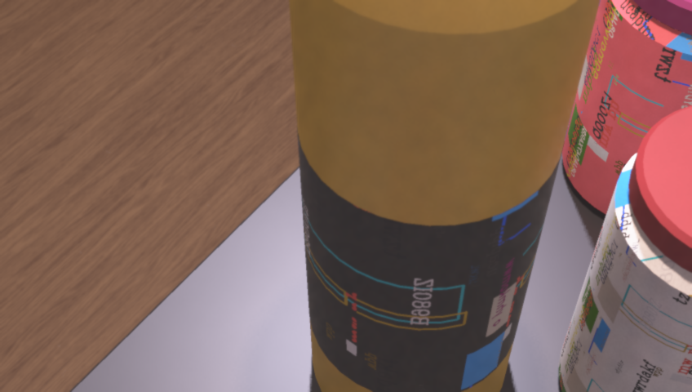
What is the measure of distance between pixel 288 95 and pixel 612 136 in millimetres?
1325

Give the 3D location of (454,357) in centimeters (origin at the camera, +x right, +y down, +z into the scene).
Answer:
(4.0, 6.0, 36.6)

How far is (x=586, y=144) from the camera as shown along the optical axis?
18.63 inches

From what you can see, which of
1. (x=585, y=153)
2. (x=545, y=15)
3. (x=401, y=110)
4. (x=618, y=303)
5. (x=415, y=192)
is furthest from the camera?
(x=585, y=153)

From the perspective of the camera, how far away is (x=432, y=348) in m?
0.358

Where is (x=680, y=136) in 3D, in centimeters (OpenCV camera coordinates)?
(11.3, -2.0, 33.4)

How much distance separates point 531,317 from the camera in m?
0.459

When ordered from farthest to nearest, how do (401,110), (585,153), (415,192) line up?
(585,153), (415,192), (401,110)

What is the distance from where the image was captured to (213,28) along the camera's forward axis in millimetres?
1858

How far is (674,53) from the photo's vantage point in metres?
0.399

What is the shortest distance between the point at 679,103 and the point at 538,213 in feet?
0.423

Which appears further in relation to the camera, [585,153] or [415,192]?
[585,153]

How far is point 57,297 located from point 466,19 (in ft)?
4.432

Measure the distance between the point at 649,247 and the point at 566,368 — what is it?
10.8cm

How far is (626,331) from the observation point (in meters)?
0.355

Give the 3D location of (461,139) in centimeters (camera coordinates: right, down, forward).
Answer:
(3.1, -1.5, 26.9)

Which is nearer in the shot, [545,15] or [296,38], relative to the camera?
[545,15]

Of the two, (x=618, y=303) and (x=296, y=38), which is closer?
(x=296, y=38)

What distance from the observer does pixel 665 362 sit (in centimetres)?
35.0

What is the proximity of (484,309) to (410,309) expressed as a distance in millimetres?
27

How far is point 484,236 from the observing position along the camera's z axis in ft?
1.011

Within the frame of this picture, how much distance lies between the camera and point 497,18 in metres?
0.238

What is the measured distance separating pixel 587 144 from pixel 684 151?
0.143 meters
